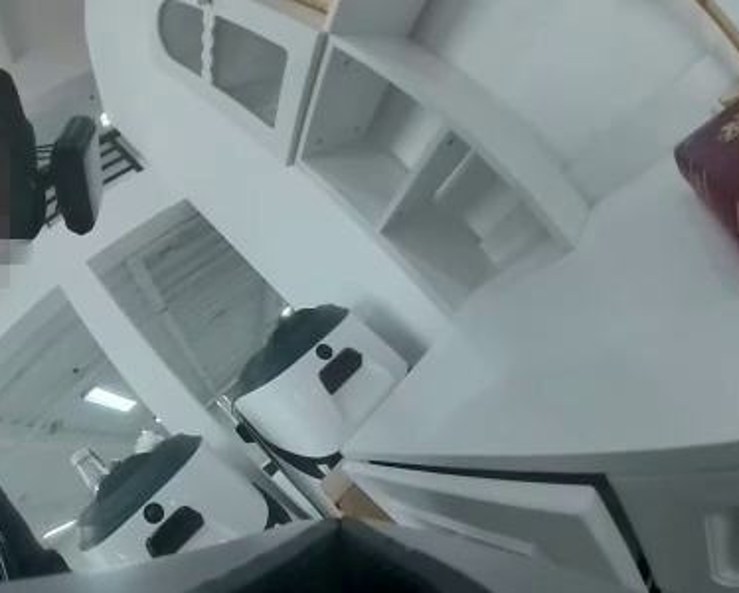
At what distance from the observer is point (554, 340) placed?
9.00 inches

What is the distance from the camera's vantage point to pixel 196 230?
7.794ft

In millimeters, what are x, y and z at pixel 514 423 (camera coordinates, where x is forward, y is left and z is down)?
(175, -98, 79)

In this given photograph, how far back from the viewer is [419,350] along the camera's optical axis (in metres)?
1.157

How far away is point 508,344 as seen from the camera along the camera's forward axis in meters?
0.297

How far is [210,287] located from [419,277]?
10.009ft

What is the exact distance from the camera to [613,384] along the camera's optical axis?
5.28 inches

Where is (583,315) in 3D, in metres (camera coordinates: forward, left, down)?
(0.226, -0.178, 0.007)

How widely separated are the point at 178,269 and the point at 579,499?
301.3 cm

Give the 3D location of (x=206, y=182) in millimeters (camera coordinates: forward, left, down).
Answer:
(1512, 859, -656)

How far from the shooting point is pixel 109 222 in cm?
155.1

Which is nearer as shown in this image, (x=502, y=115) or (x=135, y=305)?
(x=502, y=115)

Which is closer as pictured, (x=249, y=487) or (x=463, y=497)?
(x=463, y=497)

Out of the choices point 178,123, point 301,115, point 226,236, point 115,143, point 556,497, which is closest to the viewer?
point 556,497

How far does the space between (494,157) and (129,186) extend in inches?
89.67

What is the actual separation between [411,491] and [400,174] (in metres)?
0.695

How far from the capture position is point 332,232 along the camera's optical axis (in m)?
1.121

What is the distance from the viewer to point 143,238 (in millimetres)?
1709

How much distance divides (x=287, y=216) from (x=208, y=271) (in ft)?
6.722

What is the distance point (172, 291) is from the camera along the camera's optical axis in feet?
8.405

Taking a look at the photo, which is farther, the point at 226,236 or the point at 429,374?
the point at 226,236

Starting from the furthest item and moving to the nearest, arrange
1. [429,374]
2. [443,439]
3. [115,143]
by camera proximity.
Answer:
[115,143]
[429,374]
[443,439]

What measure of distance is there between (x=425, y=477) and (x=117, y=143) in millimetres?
3161
